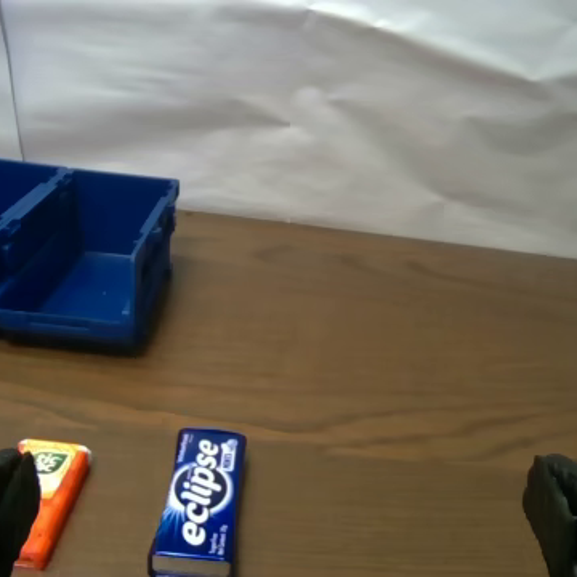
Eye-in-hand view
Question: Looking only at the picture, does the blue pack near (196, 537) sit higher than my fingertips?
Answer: no

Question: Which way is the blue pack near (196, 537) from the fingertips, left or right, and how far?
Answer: left by 4.4 centimeters

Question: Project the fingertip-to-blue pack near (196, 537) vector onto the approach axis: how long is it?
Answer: 8.6 centimeters

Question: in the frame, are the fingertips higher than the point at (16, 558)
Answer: yes

